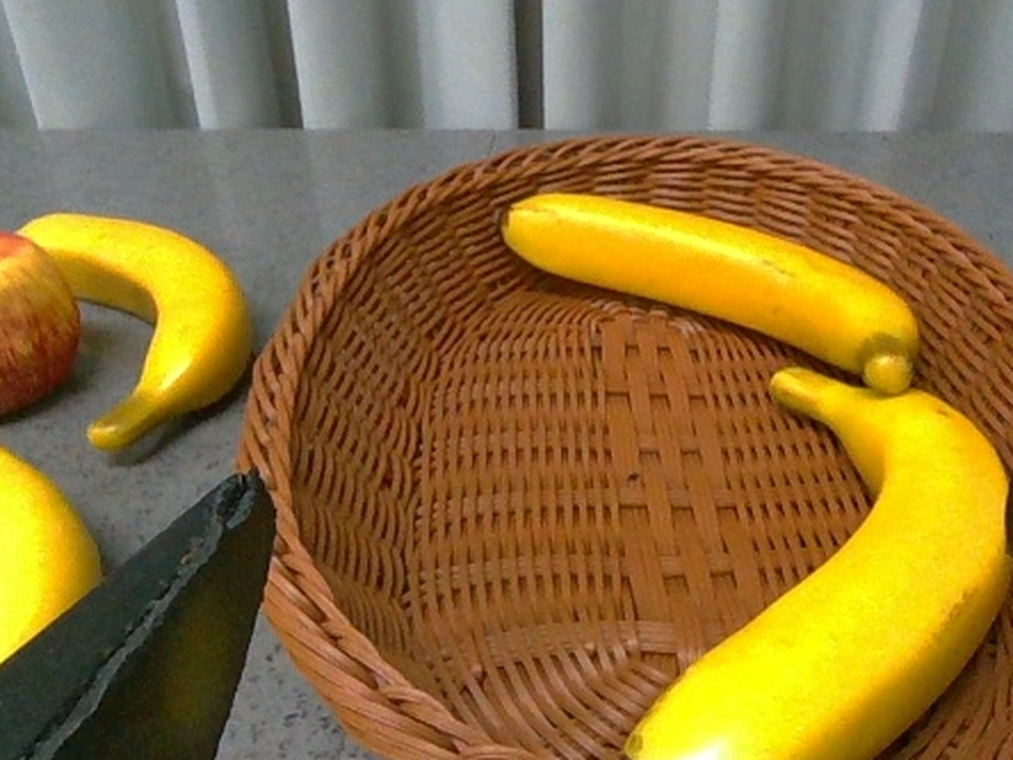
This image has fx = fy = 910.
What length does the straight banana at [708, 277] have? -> around 17.6cm
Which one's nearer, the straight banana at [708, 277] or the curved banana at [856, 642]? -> the curved banana
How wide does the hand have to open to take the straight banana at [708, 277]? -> around 4.0cm
